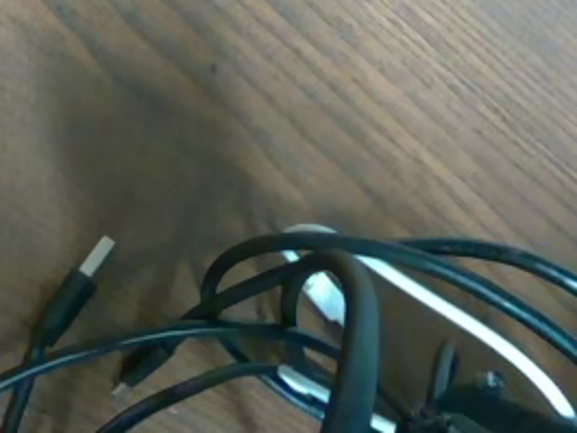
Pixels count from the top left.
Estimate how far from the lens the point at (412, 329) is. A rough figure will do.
Roughly 27 centimetres.
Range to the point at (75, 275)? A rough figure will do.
Roughly 20 centimetres.
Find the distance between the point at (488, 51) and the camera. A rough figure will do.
Roughly 32 centimetres.
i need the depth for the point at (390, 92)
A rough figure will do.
Roughly 29 centimetres.
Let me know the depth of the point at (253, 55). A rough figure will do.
Roughly 26 centimetres.
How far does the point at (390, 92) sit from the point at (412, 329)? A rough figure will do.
Roughly 9 centimetres.
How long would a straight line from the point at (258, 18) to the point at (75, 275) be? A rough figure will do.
Roughly 12 centimetres.
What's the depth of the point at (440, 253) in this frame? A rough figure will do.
Roughly 28 centimetres.
